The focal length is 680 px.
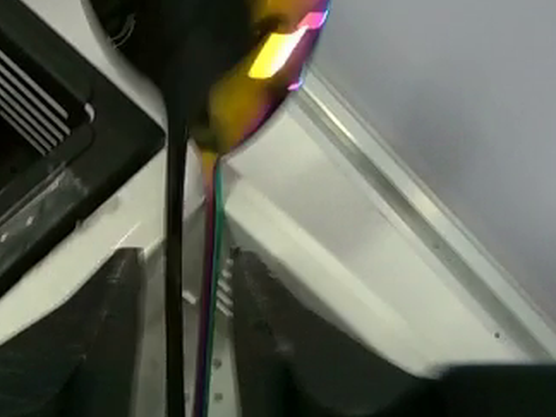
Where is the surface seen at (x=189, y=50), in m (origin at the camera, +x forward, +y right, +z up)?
(0.130, -0.017, 0.031)

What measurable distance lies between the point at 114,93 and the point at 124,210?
32mm

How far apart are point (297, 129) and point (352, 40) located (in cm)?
5.8

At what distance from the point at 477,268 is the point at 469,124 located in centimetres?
7.3

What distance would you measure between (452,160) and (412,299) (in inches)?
2.96

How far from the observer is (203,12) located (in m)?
0.128

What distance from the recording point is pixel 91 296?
111 mm

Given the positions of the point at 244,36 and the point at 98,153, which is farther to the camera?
the point at 98,153

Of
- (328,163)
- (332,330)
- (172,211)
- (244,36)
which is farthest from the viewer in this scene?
(328,163)

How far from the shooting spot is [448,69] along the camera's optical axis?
315mm

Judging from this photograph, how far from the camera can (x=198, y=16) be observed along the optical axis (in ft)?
0.419

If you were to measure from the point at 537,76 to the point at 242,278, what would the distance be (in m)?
0.202

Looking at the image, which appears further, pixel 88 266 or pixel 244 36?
pixel 88 266

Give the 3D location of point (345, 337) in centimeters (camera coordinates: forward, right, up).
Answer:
(9.7, 0.9, -1.8)

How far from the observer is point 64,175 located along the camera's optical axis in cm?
16.4

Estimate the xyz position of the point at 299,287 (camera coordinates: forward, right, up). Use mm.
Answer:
(170, 5, -19)

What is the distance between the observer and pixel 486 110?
1.032ft

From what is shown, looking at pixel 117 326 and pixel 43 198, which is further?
pixel 43 198

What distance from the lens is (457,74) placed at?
0.314 meters

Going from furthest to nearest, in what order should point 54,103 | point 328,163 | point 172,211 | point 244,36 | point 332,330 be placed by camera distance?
point 328,163
point 54,103
point 172,211
point 244,36
point 332,330

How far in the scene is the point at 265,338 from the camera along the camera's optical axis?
95mm

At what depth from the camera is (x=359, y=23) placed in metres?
0.339

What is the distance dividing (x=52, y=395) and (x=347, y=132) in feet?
1.009
